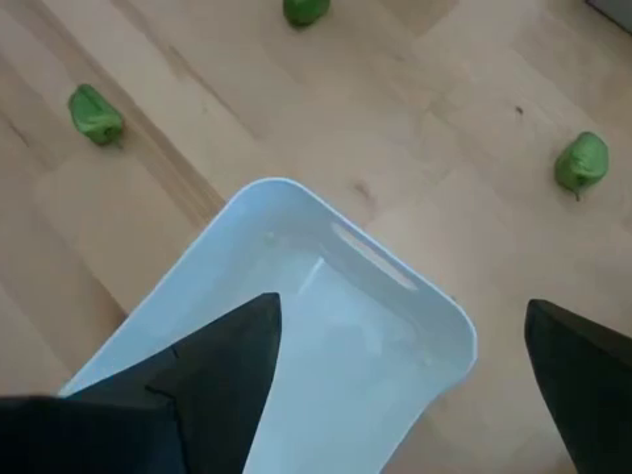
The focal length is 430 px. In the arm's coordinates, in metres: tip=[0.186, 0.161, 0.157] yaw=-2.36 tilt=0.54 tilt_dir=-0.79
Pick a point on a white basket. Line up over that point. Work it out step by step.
White basket: at (379, 337)
Spot straight below the gripper: (384, 315)
Error right in the picture ≈ -0.003 m
Error up in the picture ≈ -0.014 m
Picture right, in the arm's axes = (cos(yaw), sin(yaw)) = (cos(-2.36), sin(-2.36)) = (-0.710, -0.704)
Picture up, in the arm's axes = (-sin(yaw), cos(yaw)) = (0.704, -0.710)
Move = error right · picture right + error up · picture up = -0.003 · (-0.710, -0.704) + (-0.014) · (0.704, -0.710) = (-0.008, 0.012) m
Target = tip + move = (0.186, 0.161) + (-0.008, 0.012) = (0.178, 0.173) m
Distance to move = √((-0.008)² + 0.012²) = 0.014 m
Already lined up (within 0.02 m)? 0.014 < 0.02, so yes
